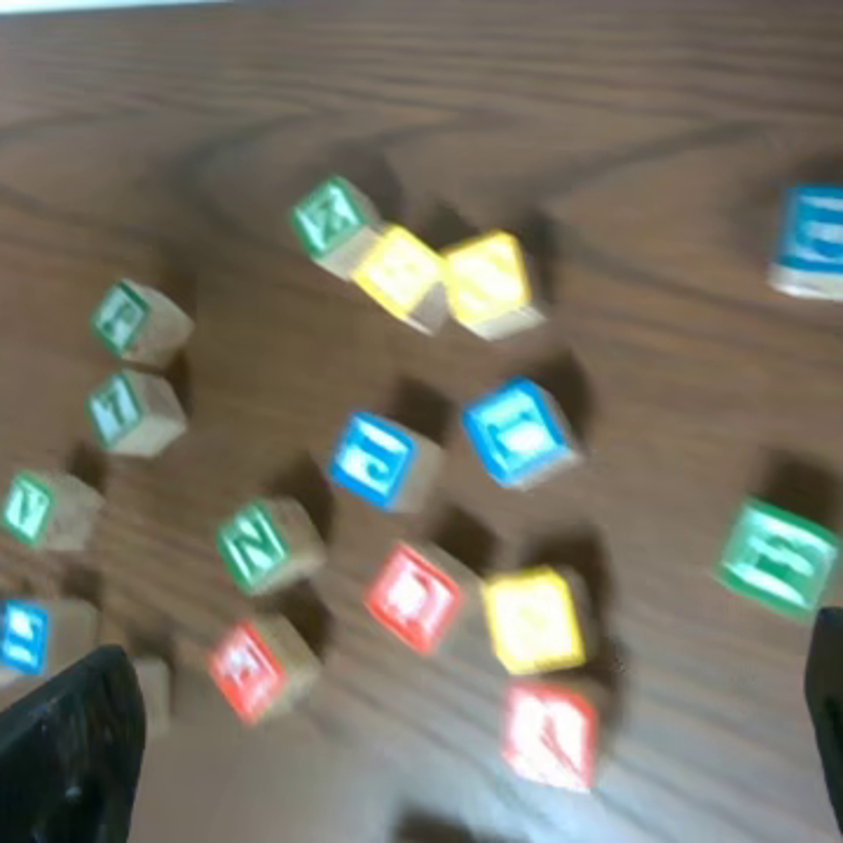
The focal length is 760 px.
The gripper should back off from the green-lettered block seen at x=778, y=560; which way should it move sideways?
left
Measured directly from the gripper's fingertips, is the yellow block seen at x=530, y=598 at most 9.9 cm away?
no
